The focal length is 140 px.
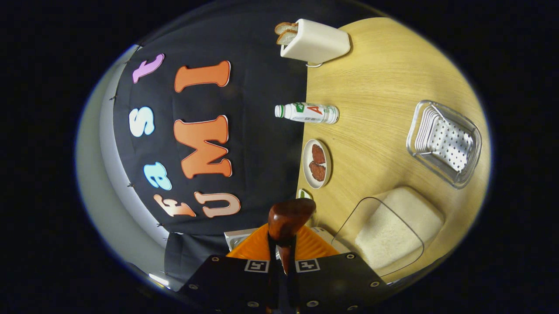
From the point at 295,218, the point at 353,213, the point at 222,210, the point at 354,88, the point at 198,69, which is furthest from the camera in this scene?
the point at 222,210

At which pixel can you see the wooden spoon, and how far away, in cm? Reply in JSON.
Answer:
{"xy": [290, 217], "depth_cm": 8.6}

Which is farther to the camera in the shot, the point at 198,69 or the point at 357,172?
the point at 198,69

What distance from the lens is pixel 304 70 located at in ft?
1.985

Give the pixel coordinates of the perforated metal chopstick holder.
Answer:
(445, 141)

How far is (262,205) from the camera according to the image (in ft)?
3.077

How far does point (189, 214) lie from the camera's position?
0.764m

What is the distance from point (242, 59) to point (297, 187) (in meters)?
0.964

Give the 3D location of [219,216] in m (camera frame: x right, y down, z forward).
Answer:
(-0.437, 0.455, 0.860)

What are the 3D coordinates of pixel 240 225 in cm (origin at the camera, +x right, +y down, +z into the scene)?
(-30.8, 57.5, 94.2)

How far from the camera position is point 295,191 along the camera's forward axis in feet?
3.213

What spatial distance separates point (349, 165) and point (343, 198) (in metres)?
0.131

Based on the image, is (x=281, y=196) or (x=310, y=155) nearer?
(x=310, y=155)

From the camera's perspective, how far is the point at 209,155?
2.277 ft

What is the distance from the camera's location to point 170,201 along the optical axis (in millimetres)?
694

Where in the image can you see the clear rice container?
(393,229)

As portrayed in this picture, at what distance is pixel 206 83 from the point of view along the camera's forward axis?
524mm

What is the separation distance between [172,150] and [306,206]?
0.818 m

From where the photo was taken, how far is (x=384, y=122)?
234 millimetres

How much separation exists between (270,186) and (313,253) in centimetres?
83.1
